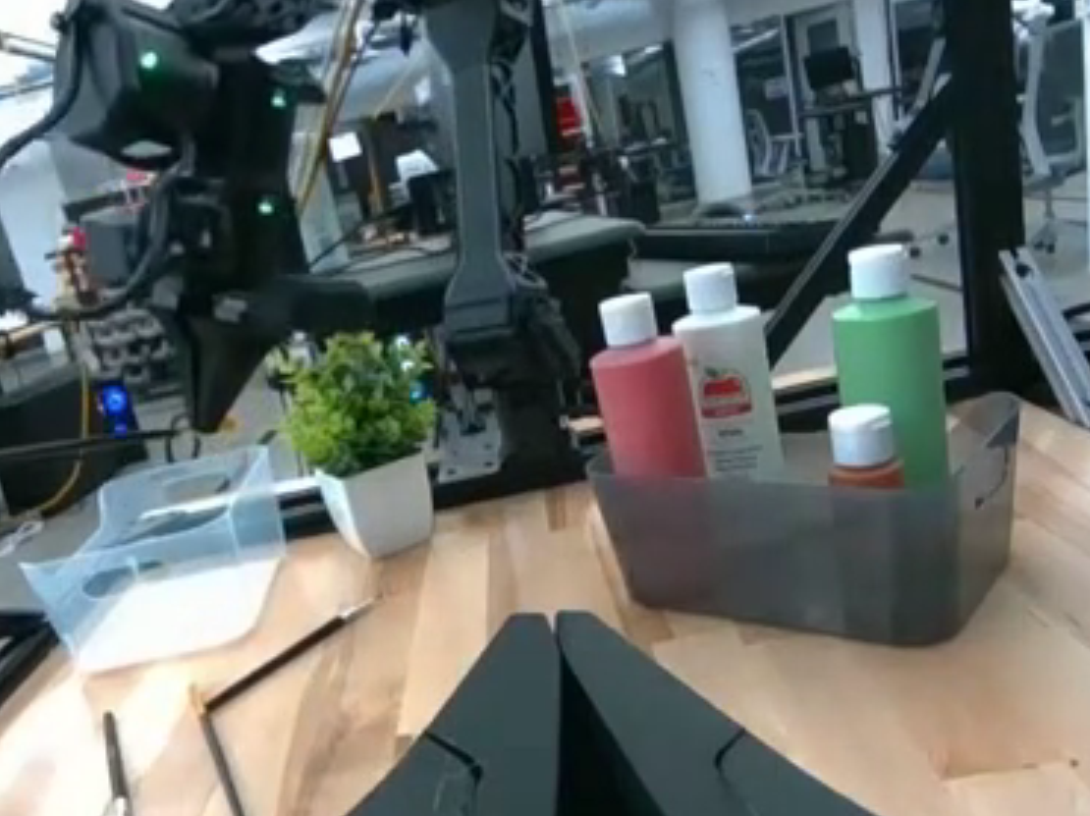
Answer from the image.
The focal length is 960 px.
- the red bottle at [643, 384] width (real) (mm): 47
- 3D distance between the green bottle at [885, 325] and the red bottle at [643, 384] (mm): 120
- the red bottle at [643, 384] length estimate (mm): 97
- viewer distance to the white bottle at [723, 331] (mm): 528
